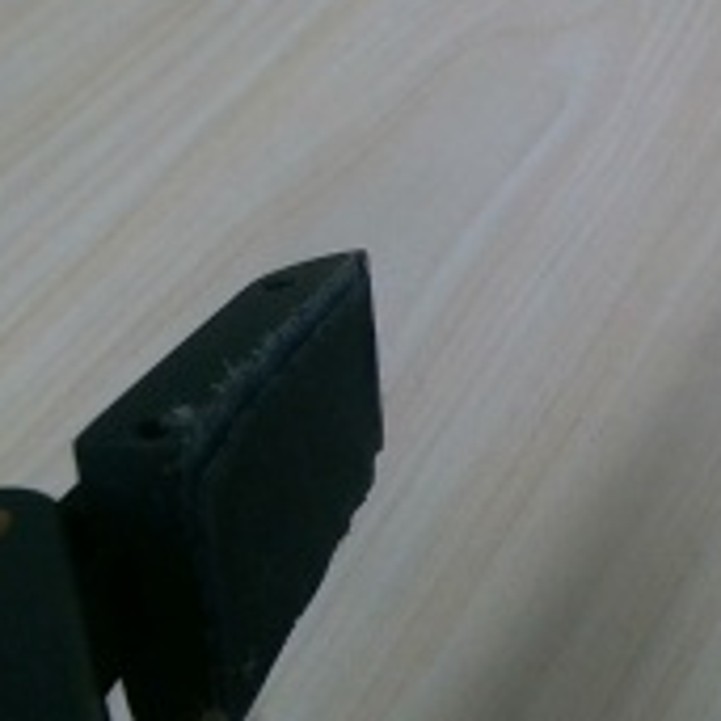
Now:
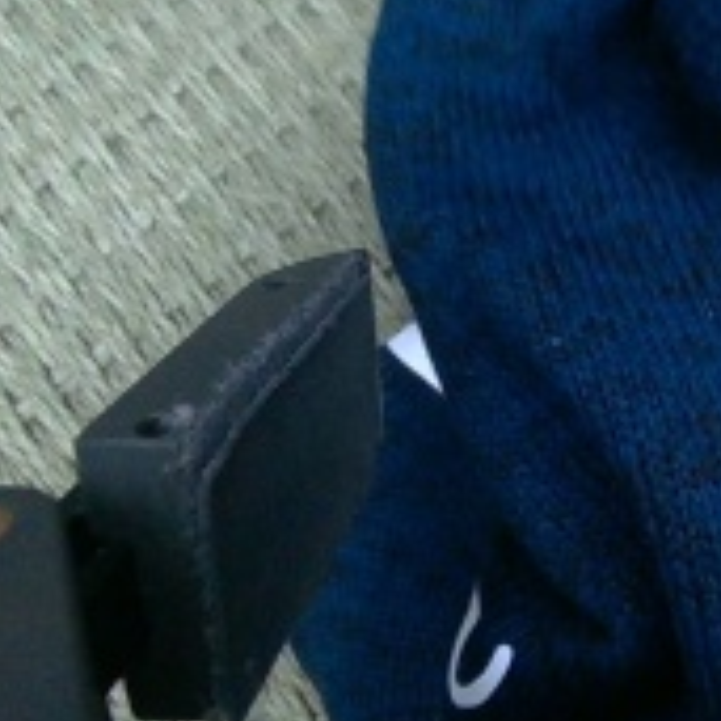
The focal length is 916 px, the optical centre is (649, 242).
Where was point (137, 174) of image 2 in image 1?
out of view
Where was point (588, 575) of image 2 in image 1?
moved
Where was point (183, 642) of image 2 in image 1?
on the gripper
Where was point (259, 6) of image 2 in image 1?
out of view
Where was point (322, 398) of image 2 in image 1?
on the gripper
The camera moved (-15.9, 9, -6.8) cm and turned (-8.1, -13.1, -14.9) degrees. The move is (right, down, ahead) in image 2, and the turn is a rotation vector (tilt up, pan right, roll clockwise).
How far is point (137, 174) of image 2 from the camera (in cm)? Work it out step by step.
In image 1: out of view, so can't triangulate
Estimated depth ≈ 23.3 cm
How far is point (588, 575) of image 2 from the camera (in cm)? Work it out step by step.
In image 1: it moved, so can't triangulate
Estimated depth ≈ 8.7 cm
